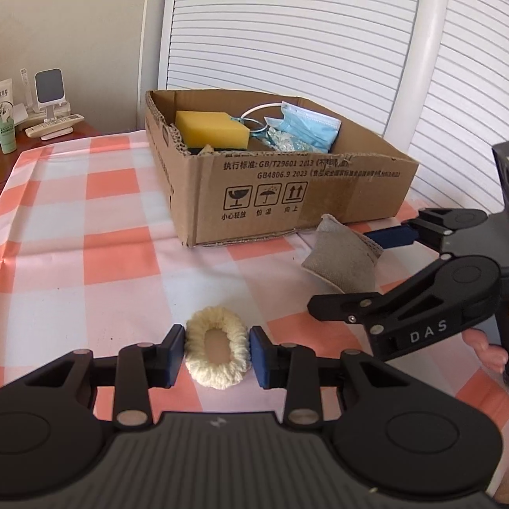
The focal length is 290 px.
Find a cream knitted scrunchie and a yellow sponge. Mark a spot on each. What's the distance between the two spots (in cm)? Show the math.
Cream knitted scrunchie: pixel (224, 375), depth ≈ 13.7 cm
Yellow sponge: pixel (200, 129), depth ≈ 28.1 cm
Offset in the image plane ≈ 19.4 cm
Depth offset = 28.1 − 13.7 = 14.4 cm
Total distance = √(offset in the image plane² + depth offset²) = √(19.4² + 14.4²) = 24.2 cm
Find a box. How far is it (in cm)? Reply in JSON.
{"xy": [259, 191], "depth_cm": 20.1}
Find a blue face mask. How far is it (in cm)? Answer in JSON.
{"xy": [318, 129], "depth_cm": 34.0}
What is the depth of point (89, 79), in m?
0.697
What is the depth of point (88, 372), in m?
0.079
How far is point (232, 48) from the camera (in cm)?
58.9
